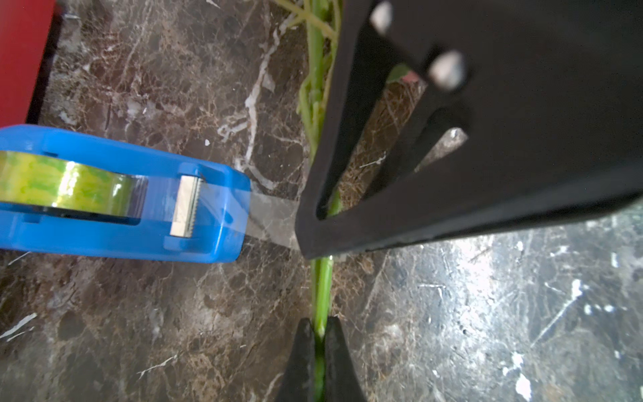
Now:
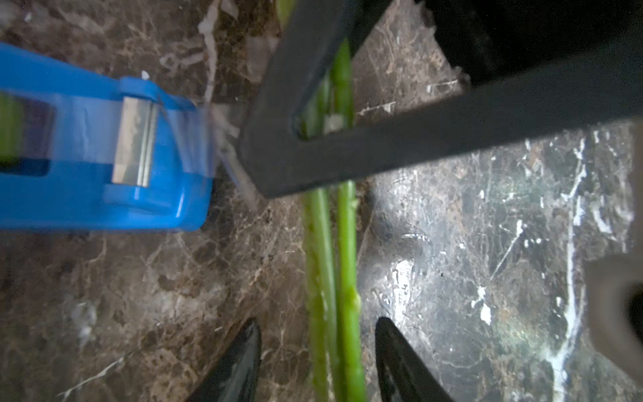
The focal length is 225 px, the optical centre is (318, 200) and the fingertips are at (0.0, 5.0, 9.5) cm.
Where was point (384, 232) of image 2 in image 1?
[397, 279]
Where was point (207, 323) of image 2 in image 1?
[235, 339]
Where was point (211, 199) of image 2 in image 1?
[244, 237]
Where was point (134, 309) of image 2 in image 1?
[186, 319]
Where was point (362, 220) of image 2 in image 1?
[374, 264]
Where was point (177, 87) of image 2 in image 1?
[228, 150]
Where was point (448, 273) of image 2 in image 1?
[472, 331]
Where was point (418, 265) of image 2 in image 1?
[434, 317]
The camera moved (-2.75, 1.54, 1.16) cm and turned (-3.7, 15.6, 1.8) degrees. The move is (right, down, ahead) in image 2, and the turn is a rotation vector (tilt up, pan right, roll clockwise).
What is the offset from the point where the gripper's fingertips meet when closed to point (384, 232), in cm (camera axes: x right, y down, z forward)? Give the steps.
Same point in image 1: (397, 279)
Lens distortion: small
Corrected for the turn = (397, 279) rotated by (3.7, -15.6, -1.8) degrees = (334, 258)
Disparity in x = 334 - 384 = -50 px
Pixels from centre = 334 - 318 = 16 px
Depth = (focal length * move right - pixels from centre * move ahead) / disparity = (225 * (-2.75) - 16 * 1.16) / (-50) = (-618.75 - 18.56) / (-50) = -637.31 / (-50) = 12.7 cm
Right of the camera = (x - centre x) * depth / focal length = (384 - 318) * 12.7 / 225 = 3.7 cm
Down from the camera = (y - centre y) * depth / focal length = (232 - 200) * 12.7 / 225 = 1.8 cm
Offset = (right, down, depth) - fingertips = (3.7, 1.8, 12.7) - (0.0, 5.0, 9.5) = (3.7, -3.2, 3.2) cm
Between the fingers? no
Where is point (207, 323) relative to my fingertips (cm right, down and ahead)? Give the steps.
Same point in image 1: (235, 339)
Lens distortion: small
Corrected for the turn = (235, 339) rotated by (3.7, -15.6, -1.8) degrees = (166, 342)
Disparity in x = 166 - 207 = -41 px
Pixels from centre = 166 - 318 = -152 px
Depth = (focal length * move right - pixels from centre * move ahead) / disparity = (225 * (-2.75) - (-152) * 1.16) / (-41) = (-618.75 - (-176.32)) / (-41) = -442.43 / (-41) = 10.8 cm
Right of the camera ~ -5.3 cm
Down from the camera ~ 5.5 cm
Offset = (right, down, depth) - fingertips = (-5.3, 5.5, 10.8) - (0.0, 5.0, 9.5) = (-5.3, 0.5, 1.3) cm
Between the fingers? no
